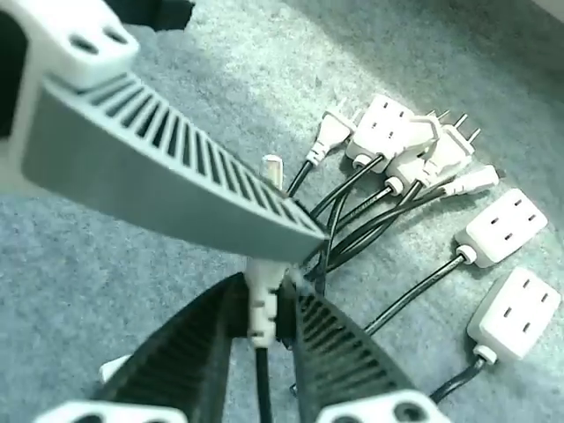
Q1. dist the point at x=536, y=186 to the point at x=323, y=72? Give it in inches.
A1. 6.8 inches

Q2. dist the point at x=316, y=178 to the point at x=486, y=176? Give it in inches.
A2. 4.2 inches

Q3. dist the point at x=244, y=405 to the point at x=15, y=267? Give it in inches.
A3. 5.5 inches

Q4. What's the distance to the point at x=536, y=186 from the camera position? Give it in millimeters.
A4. 282 millimeters

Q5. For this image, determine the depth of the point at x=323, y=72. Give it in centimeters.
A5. 29.4 centimeters

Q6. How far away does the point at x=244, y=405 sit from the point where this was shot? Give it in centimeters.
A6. 19.9 centimeters

